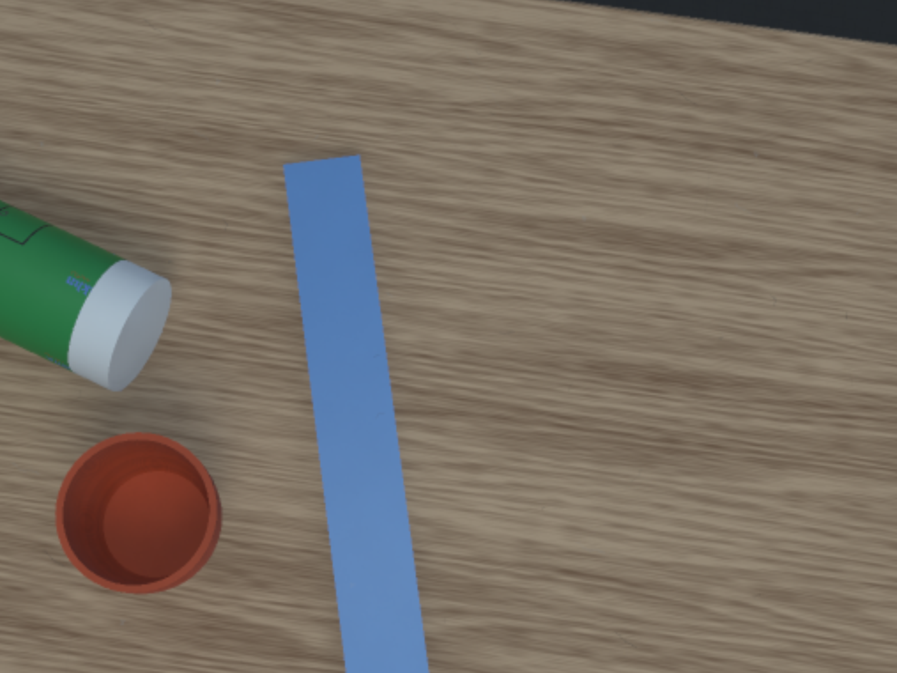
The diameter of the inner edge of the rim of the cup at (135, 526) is 0.047 m.
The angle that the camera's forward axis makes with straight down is 15 degrees.
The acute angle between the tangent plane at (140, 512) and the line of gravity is 90 degrees.
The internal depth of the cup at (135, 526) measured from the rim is 0.034 m.
